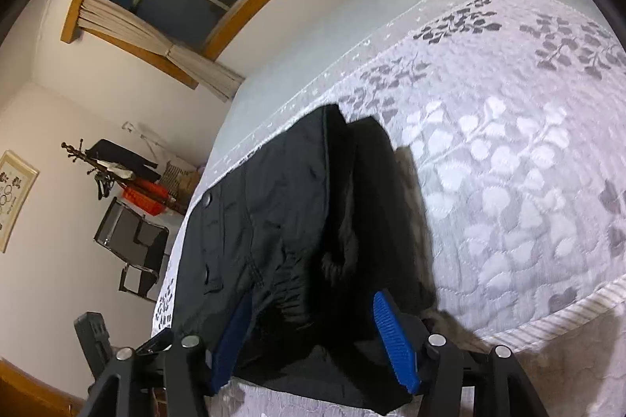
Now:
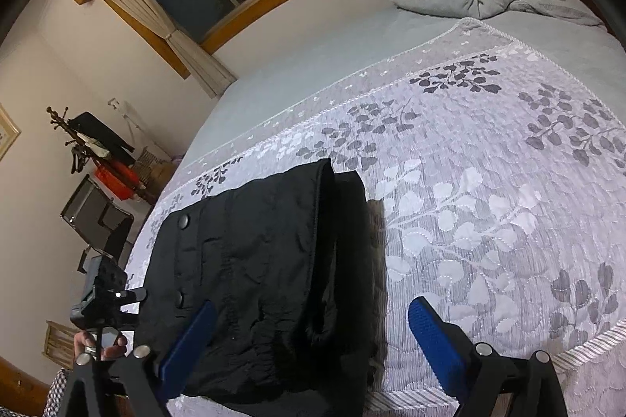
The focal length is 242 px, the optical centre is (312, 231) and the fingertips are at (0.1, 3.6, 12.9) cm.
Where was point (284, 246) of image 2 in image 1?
[298, 181]
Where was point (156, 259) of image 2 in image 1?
[184, 247]
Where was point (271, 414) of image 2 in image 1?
[321, 392]
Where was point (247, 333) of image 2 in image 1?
[269, 281]
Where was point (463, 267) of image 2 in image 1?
[507, 192]
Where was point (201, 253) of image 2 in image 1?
[223, 223]
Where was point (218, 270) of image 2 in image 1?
[238, 231]
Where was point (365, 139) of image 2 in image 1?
[382, 95]
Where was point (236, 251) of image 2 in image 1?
[253, 205]
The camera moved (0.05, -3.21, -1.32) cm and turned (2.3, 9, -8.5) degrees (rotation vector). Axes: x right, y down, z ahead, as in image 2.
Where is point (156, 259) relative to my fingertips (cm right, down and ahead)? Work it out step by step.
Match in image 1: (184, 247)
Lens distortion: too large to triangulate
Estimated depth ≈ 26.9 cm
Right of the camera ≈ -20.4 cm
Down from the camera ≈ 3.7 cm
From the fingertips = (right, down, depth) - fingertips = (-20.4, 3.7, 26.9) - (0.1, 3.6, 12.9) = (-20.5, 0.1, 14.0) cm
Between the fingers? no
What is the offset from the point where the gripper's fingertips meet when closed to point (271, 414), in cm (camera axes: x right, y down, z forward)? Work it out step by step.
Match in image 1: (321, 392)
Lens distortion: too large to triangulate
Estimated depth ≈ 15.9 cm
Right of the camera ≈ -3.4 cm
Down from the camera ≈ 15.5 cm
From the fingertips = (right, down, depth) - fingertips = (-3.4, 15.5, 15.9) - (0.1, 3.6, 12.9) = (-3.5, 11.9, 3.0) cm
Between the fingers? no
